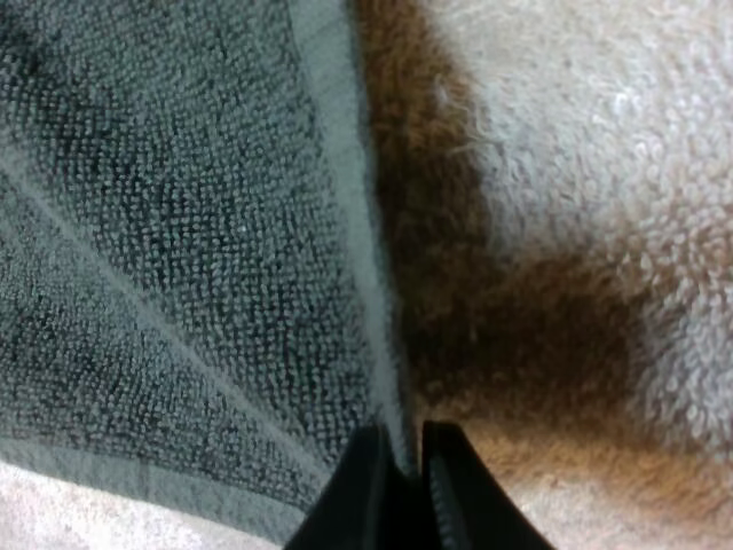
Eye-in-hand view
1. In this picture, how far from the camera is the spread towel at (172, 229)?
14.5 centimeters
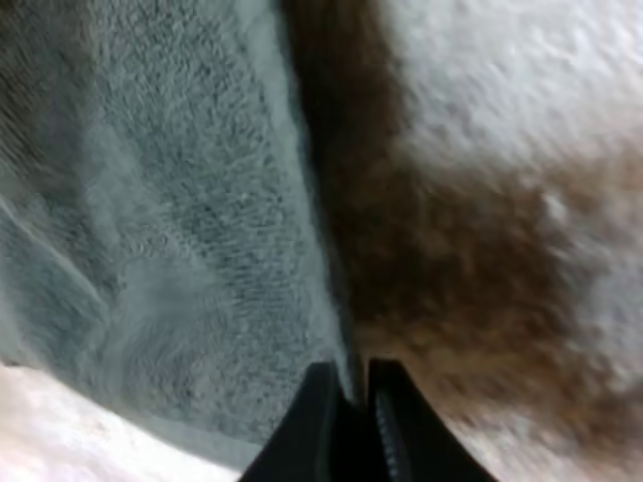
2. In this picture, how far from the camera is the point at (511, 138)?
10.1 centimeters
